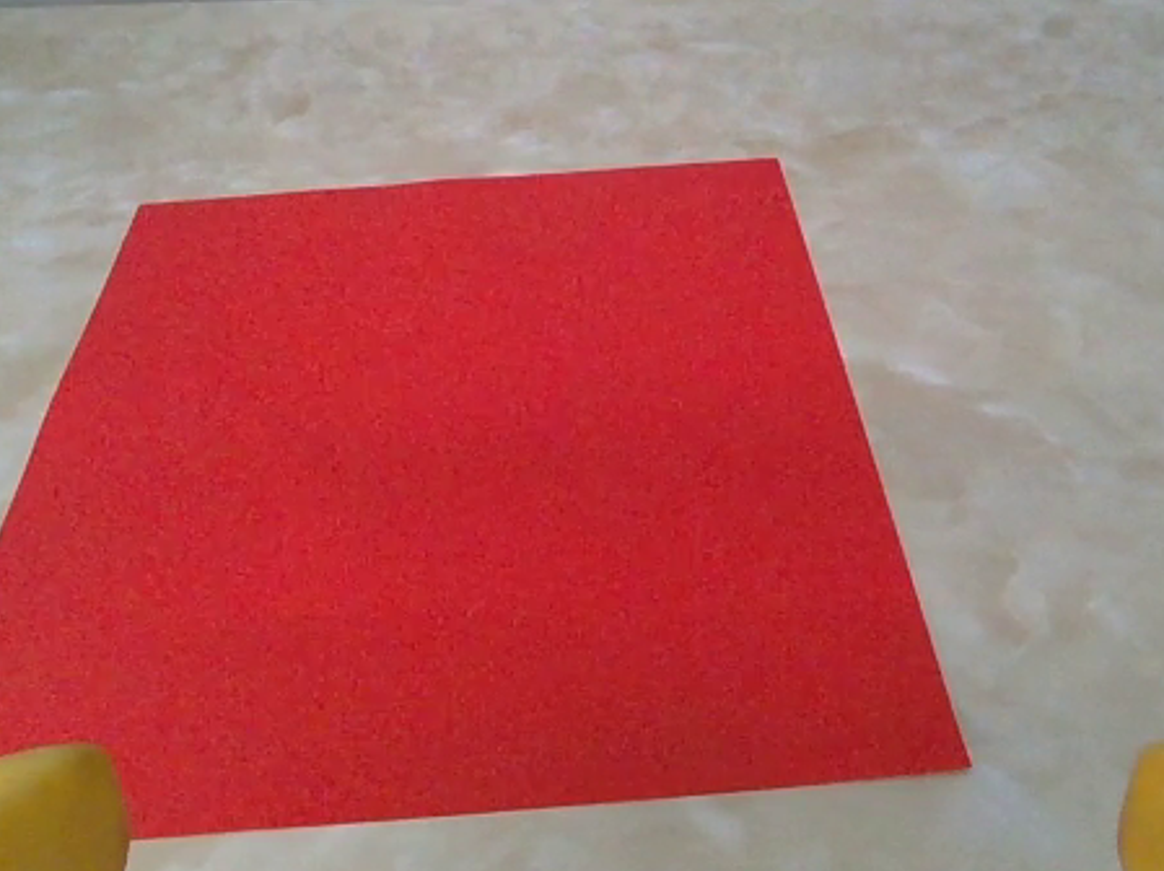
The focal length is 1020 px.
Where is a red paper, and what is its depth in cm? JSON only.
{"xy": [439, 499], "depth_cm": 22.7}
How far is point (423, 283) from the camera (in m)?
0.279
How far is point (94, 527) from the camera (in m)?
0.224
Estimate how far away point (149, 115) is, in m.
0.347
